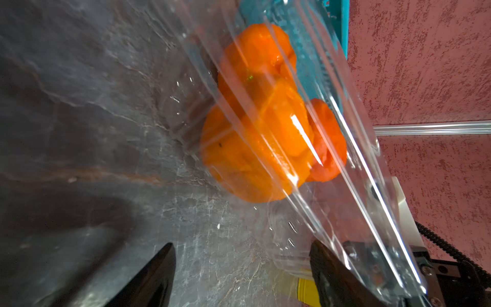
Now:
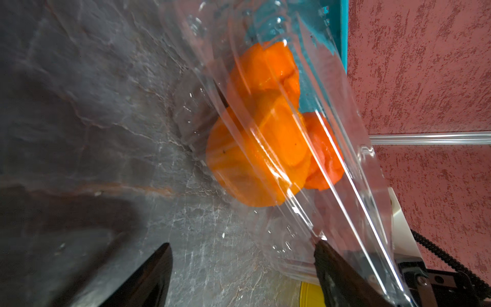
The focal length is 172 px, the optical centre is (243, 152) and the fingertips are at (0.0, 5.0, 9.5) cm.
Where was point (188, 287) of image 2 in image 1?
[181, 280]
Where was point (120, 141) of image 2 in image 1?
[97, 122]
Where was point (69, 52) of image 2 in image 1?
[29, 15]
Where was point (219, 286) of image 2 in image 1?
[214, 277]
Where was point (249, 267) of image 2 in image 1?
[246, 258]
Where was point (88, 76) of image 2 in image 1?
[55, 45]
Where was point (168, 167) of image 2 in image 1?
[155, 153]
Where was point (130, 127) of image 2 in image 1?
[109, 107]
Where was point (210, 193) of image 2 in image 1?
[204, 183]
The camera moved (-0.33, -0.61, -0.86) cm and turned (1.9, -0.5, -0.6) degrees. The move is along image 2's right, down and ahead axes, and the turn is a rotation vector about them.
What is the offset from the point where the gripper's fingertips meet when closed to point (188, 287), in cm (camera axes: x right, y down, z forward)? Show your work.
Match in image 1: (181, 280)
Lens distortion: small
Without the rotation = (181, 280) rotated by (-1.9, 0.5, 0.6) degrees = (180, 288)
Shift in x = 180 - 188 = -8 px, too small to triangulate
Depth by eye ≈ 13.8 cm
Right of the camera ≈ -4.5 cm
Down from the camera ≈ 10.2 cm
Offset = (right, down, depth) - fingertips = (-4.5, 10.2, 13.8) - (0.0, 5.0, 9.5) = (-4.5, 5.2, 4.3) cm
Between the fingers? no
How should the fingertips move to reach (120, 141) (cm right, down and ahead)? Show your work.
Match in image 1: (97, 122)
Lens distortion: small
Without the rotation = (97, 122) rotated by (-1.9, 0.5, 0.6) degrees = (101, 127)
Shift in x = 101 - 120 = -19 px
Pixels from centre = 101 - 243 = -142 px
Depth = (focal length * move right - pixels from centre * move ahead) / shift = (172 * (-0.33) - (-142) * (-0.86)) / (-19) = (-56.76 - 122.12) / (-19) = -178.88 / (-19) = 9.4 cm
Right of the camera = (x - centre x) * depth / focal length = (120 - 243) * 9.4 / 172 = -6.7 cm
Down from the camera = (y - centre y) * depth / focal length = (141 - 152) * 9.4 / 172 = -0.6 cm
Offset = (right, down, depth) - fingertips = (-6.7, -0.6, 9.4) - (0.0, 5.0, 9.5) = (-6.7, -5.6, -0.1) cm
Between the fingers? no
